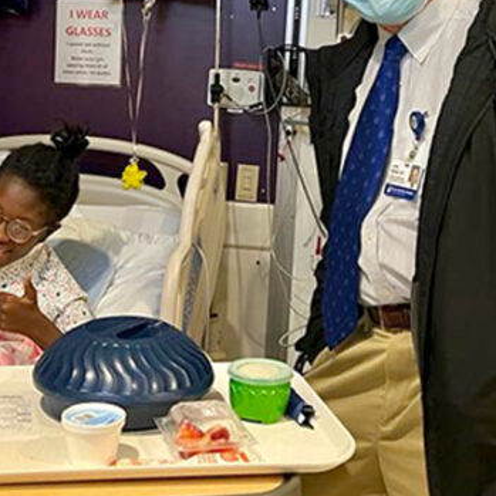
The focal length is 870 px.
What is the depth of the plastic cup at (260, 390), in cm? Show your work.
Opposite edges: (261, 358), (261, 424)
True size ≈ 8.6 cm
Size in the image = 424 - 358 = 66 px
Depth = focal length * true size / size in the image = 870 * 8.6 / 66 = 113.4 cm
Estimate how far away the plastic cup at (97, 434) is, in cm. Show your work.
Opposite edges: (60, 423), (125, 423)
True size ≈ 7.3 cm
Size in the image = 125 - 60 = 65 px
Depth = focal length * true size / size in the image = 870 * 7.3 / 65 = 97.7 cm
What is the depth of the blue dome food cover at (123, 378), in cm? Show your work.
Opposite edges: (32, 372), (214, 372)
True size ≈ 22.9 cm
Size in the image = 214 - 32 = 182 px
Depth = focal length * true size / size in the image = 870 * 22.9 / 182 = 109.5 cm
